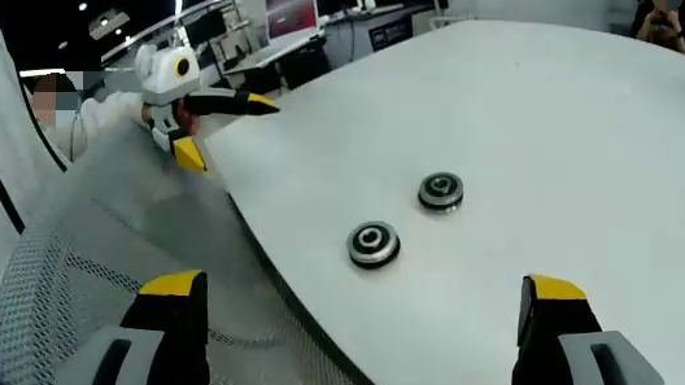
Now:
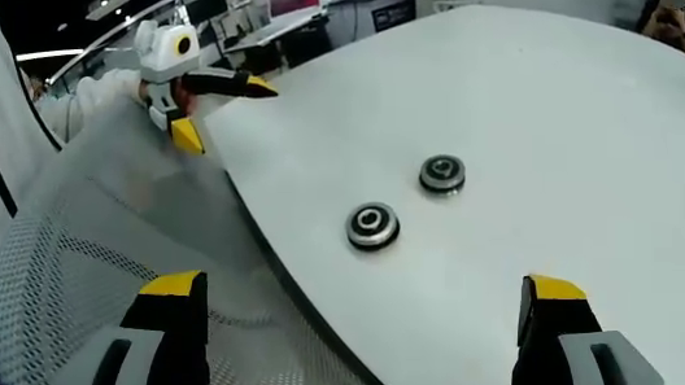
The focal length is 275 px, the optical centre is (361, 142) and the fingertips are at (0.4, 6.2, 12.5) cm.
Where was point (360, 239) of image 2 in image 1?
[361, 257]
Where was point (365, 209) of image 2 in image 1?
[365, 228]
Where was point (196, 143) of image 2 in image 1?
[198, 161]
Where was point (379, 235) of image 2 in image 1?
[380, 252]
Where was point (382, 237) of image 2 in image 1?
[382, 255]
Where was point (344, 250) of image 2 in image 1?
[346, 268]
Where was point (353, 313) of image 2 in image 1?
[356, 328]
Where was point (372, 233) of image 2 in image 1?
[373, 251]
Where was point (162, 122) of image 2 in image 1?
[165, 143]
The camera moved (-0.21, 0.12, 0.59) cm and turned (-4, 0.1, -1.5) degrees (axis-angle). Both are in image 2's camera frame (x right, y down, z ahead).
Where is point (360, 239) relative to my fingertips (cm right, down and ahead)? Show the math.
In image 1: (361, 257)
Lens distortion: small
Corrected for the turn = (361, 257) rotated by (4, -0.1, 1.5) degrees = (358, 235)
Shift in y = 235 - 239 = -4 px, too small to triangulate
Depth: about 20.2 cm
Right of the camera: about -0.1 cm
Down from the camera: about 7.4 cm
Offset = (right, down, depth) - fingertips = (-0.1, 7.4, 20.2) - (0.4, 6.2, 12.5) = (-0.5, 1.2, 7.7) cm
Would closing now pinch that exact spot? no
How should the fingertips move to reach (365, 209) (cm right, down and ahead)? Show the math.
In image 1: (365, 228)
Lens distortion: small
Corrected for the turn = (365, 228) rotated by (4, -0.1, 1.5) degrees = (362, 207)
Shift in x = 362 - 365 = -3 px, too small to triangulate
Depth: about 22.3 cm
Right of the camera = (x - centre x) * depth / focal length = (365 - 361) * 22.3 / 275 = 0.3 cm
Down from the camera = (y - centre y) * depth / focal length = (209 - 142) * 22.3 / 275 = 5.4 cm
Offset = (right, down, depth) - fingertips = (0.3, 5.4, 22.3) - (0.4, 6.2, 12.5) = (-0.1, -0.8, 9.8) cm
Would closing now pinch that exact spot? no
